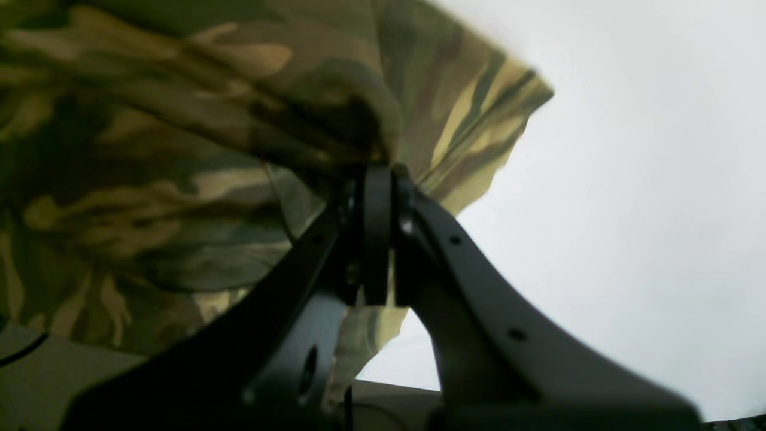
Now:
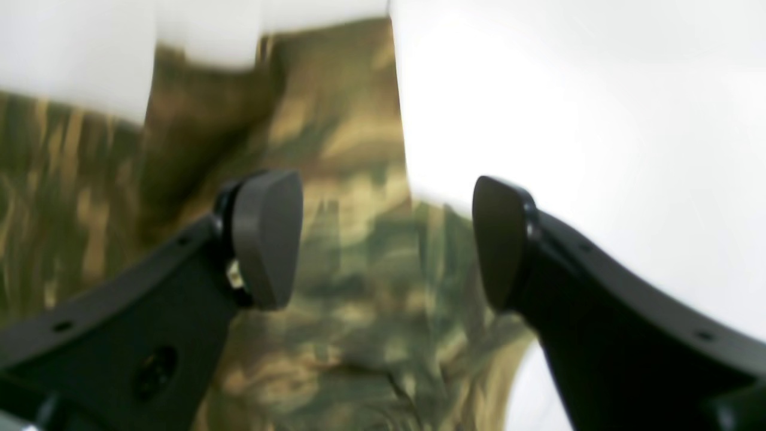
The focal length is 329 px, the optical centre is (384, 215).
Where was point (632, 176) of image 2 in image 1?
[612, 42]
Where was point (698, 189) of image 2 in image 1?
[668, 75]
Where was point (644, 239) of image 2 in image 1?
[599, 125]
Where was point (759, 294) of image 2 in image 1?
[676, 204]
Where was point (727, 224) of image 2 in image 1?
[678, 124]
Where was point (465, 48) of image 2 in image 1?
out of view
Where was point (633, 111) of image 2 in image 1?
out of view
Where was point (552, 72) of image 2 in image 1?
out of view
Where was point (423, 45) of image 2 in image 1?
out of view
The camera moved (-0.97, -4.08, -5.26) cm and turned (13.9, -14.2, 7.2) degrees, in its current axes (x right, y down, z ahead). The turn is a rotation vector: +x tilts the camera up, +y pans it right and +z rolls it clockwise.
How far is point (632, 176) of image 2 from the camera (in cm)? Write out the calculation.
In image 1: (612, 42)
Lens distortion: small
Corrected for the turn = (612, 42) rotated by (-13.9, 14.2, -7.2) degrees = (698, 75)
Shift in y = 75 - 176 = -101 px
Pixels from centre = 75 - 215 = -140 px
Depth = (focal length × move down - pixels from centre × move ahead) / shift = (329 × (-4.08) - (-140) × (-5.26)) / (-101) = (-1342.32 - 736.4) / (-101) = -2078.72 / (-101) = 20.6 cm
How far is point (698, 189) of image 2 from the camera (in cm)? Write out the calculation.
In image 1: (668, 75)
Lens distortion: small
Corrected for the turn = (668, 75) rotated by (-13.9, 14.2, -7.2) degrees = (789, 92)
Shift in y = 92 - 189 = -97 px
Pixels from centre = 92 - 215 = -123 px
Depth = (focal length × move down - pixels from centre × move ahead) / shift = (329 × (-4.08) - (-123) × (-5.26)) / (-97) = (-1342.32 - 646.98) / (-97) = -1989.3 / (-97) = 20.5 cm
